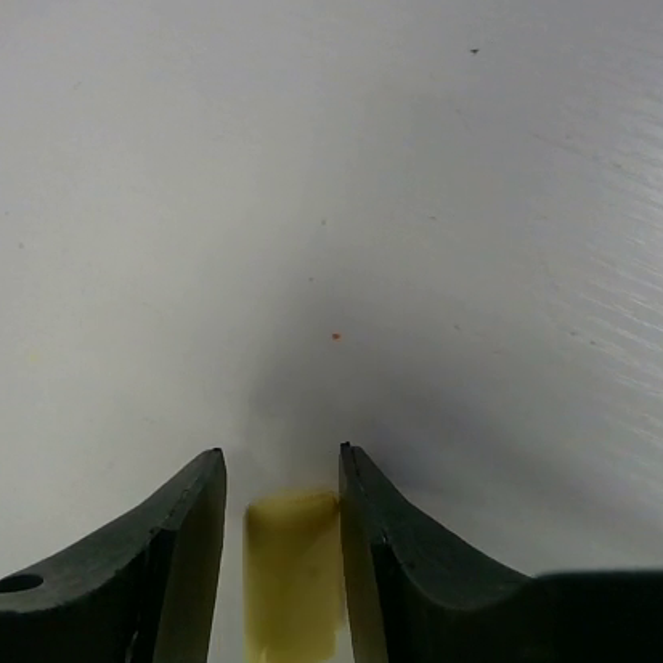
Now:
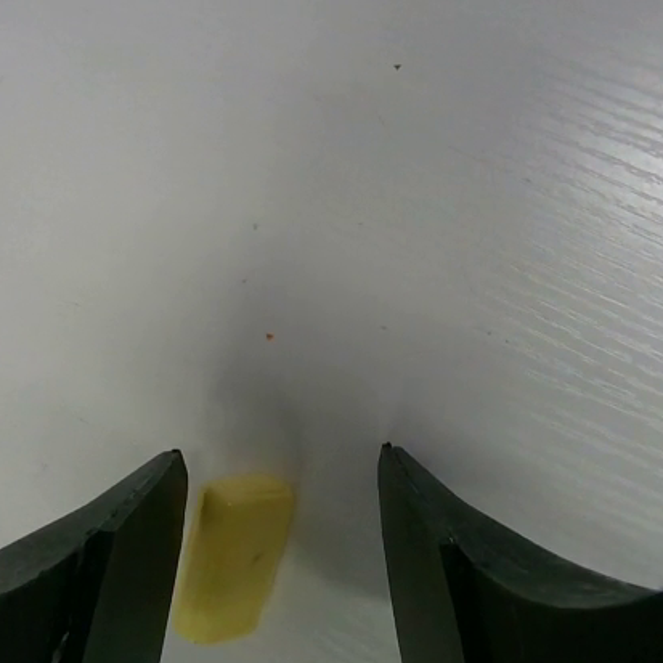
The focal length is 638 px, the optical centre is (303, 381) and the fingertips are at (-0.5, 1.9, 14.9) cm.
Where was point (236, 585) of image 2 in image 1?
[298, 605]
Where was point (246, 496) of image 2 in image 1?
[295, 504]
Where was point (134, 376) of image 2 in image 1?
[201, 377]
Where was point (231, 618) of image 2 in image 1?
[299, 646]
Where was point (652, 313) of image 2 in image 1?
out of view
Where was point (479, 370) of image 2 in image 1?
[562, 373]
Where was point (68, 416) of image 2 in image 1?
[136, 416]
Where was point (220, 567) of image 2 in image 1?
[279, 579]
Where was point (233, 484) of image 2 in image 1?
[288, 492]
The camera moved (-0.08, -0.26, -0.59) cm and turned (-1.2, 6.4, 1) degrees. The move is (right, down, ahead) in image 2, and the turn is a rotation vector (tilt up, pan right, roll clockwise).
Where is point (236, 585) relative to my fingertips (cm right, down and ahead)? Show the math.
Match in image 1: (298, 605)
Lens distortion: small
Without the rotation = (298, 605) rotated by (1.2, -6.4, -1) degrees = (230, 592)
Disparity in y = 592 - 585 = 7 px, too small to triangulate
Depth by eye: about 15.3 cm
Right of the camera = (x - centre x) * depth / focal length = (236 - 303) * 15.3 / 638 = -1.6 cm
Down from the camera = (y - centre y) * depth / focal length = (585 - 381) * 15.3 / 638 = 4.9 cm
From the fingertips = (right, down, depth) - fingertips = (-1.6, 4.9, 15.3) - (-0.5, 1.9, 14.9) = (-1.1, 3.0, 0.4) cm
Would the fingertips close on that exact spot? no
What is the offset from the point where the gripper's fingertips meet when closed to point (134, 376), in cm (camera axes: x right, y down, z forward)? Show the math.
Match in image 1: (201, 377)
Lens distortion: small
Without the rotation = (201, 377) rotated by (1.2, -6.4, -1) degrees = (126, 366)
Disparity in y = 366 - 376 = -10 px
Pixels from centre = 366 - 381 = -15 px
Depth = (focal length * move down - pixels from centre * move ahead) / disparity = (638 * (-0.26) - (-15) * (-0.59)) / (-10) = (-165.88 - 8.85) / (-10) = -174.73 / (-10) = 17.5 cm
Right of the camera = (x - centre x) * depth / focal length = (134 - 303) * 17.5 / 638 = -4.6 cm
Down from the camera = (y - centre y) * depth / focal length = (376 - 381) * 17.5 / 638 = -0.1 cm
From the fingertips = (right, down, depth) - fingertips = (-4.6, -0.1, 17.5) - (-0.5, 1.9, 14.9) = (-4.1, -2.0, 2.6) cm
Would the fingertips close on that exact spot? no
